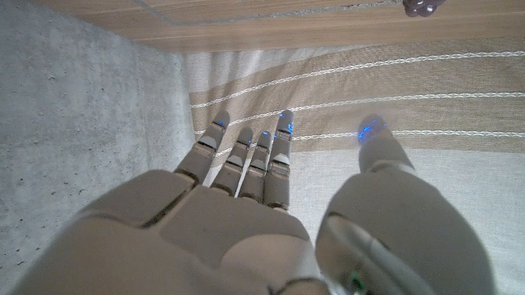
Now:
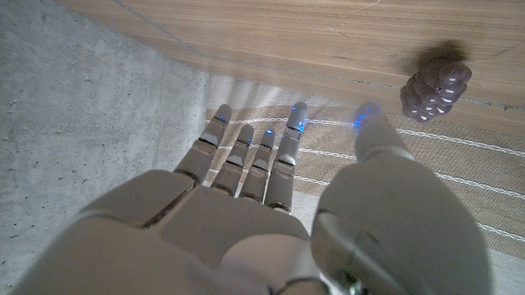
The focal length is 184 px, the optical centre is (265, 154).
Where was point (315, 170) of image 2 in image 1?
[314, 126]
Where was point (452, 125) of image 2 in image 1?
[439, 43]
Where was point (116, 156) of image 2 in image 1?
[107, 159]
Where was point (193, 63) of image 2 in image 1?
[164, 42]
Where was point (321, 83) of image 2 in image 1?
[307, 25]
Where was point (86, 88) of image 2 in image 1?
[53, 87]
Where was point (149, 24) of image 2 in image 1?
out of view
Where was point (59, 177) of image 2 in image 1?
[51, 192]
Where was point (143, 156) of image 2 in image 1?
[136, 155]
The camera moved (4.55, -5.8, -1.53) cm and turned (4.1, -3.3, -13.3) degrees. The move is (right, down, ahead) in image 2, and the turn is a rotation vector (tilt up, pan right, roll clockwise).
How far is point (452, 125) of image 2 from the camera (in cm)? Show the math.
Match in image 1: (439, 43)
Lens distortion: small, but non-square pixels can throw off triangulation
Depth ~ 54.6 cm
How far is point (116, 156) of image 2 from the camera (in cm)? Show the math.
Match in image 1: (107, 159)
Lens distortion: small
Without the rotation = (107, 159) rotated by (-4.1, 3.3, 13.3) degrees = (126, 138)
Parallax in y = 138 - 156 = -18 px
Pixels from centre = 138 - 154 = -16 px
Depth = (focal length * move down - pixels from centre * move ahead) / parallax = (184 * (-5.8) - (-16) * (-1.53)) / (-18) = (-1067.2 - 24.48) / (-18) = -1091.68 / (-18) = 60.6 cm
